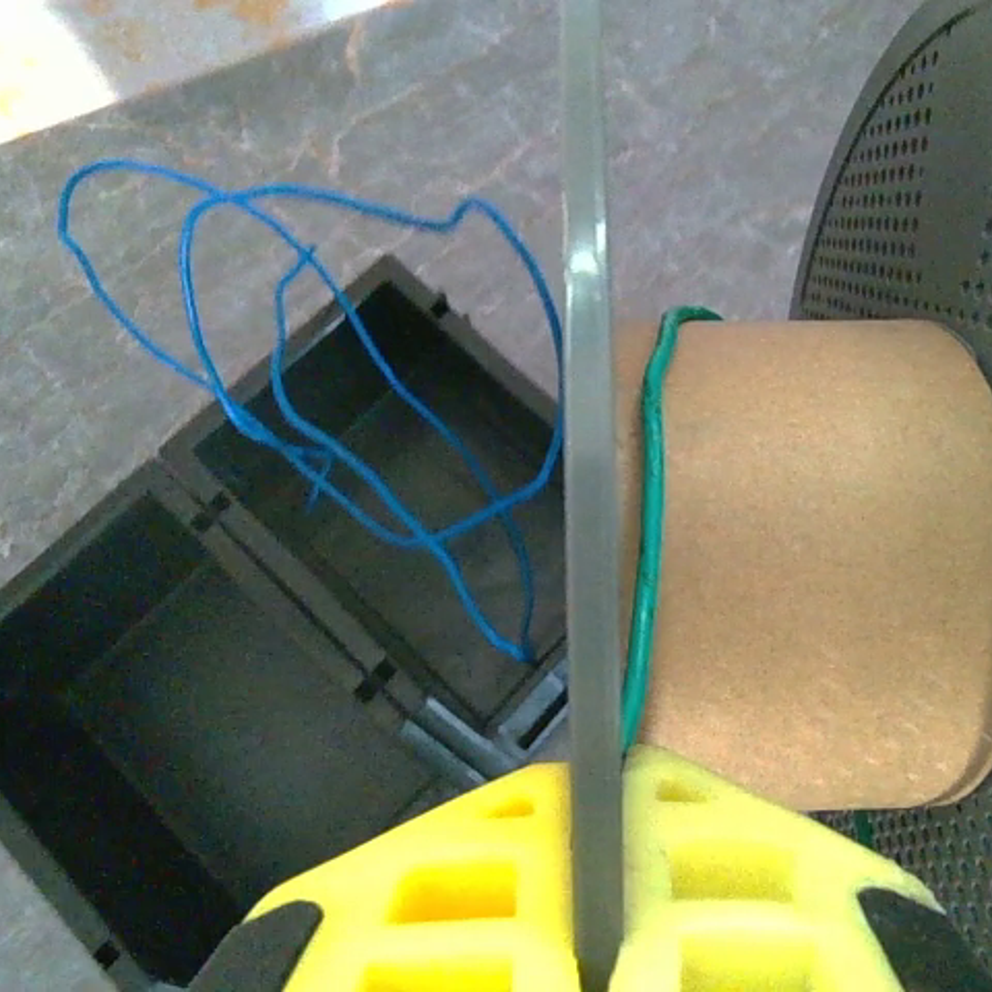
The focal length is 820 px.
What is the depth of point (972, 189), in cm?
12.1
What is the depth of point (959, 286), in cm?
12.7
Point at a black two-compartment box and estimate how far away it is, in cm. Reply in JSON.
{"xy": [224, 687], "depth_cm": 35.5}
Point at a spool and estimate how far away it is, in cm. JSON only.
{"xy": [840, 645], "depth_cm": 11.1}
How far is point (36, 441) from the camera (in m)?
0.387
